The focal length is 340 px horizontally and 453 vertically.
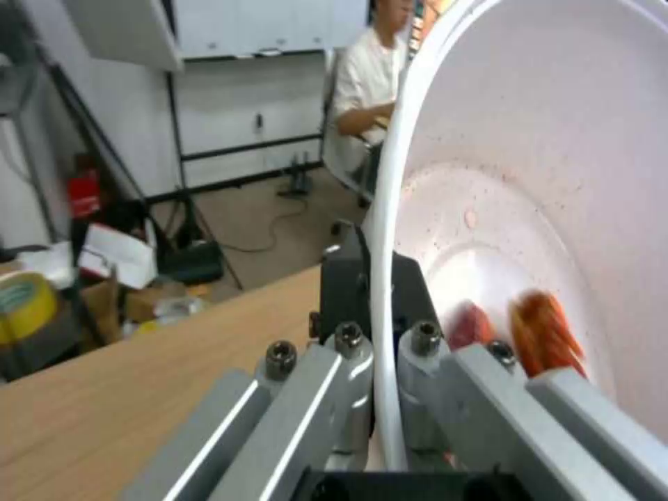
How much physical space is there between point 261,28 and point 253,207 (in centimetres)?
98.4

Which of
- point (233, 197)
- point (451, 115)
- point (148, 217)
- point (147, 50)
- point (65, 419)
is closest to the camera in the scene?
point (451, 115)

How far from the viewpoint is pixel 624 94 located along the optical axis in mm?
188

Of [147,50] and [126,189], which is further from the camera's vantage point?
[126,189]

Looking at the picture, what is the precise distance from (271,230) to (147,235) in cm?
79.8

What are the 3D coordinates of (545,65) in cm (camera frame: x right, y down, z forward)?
(11.9, -7.9, 18.7)

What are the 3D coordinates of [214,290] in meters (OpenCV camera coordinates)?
(-0.681, 0.159, 1.925)

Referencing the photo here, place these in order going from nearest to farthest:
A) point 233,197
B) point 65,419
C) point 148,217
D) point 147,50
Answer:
point 65,419
point 147,50
point 148,217
point 233,197

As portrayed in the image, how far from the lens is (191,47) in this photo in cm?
219.6

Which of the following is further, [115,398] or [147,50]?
[147,50]

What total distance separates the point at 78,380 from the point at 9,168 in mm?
1175

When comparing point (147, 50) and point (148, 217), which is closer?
point (147, 50)

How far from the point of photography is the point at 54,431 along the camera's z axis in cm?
42.0

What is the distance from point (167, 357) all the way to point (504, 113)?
0.518 metres

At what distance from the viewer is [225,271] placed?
2.038 metres

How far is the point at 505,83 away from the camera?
0.189m

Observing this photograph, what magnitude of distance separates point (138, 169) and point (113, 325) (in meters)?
1.400

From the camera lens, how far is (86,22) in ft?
4.254

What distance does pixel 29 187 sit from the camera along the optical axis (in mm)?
1340

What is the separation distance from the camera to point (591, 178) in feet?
0.693

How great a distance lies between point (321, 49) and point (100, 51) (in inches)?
65.84

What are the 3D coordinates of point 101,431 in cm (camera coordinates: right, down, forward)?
(-29.7, 17.1, 42.5)

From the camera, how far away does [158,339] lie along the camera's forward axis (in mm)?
545
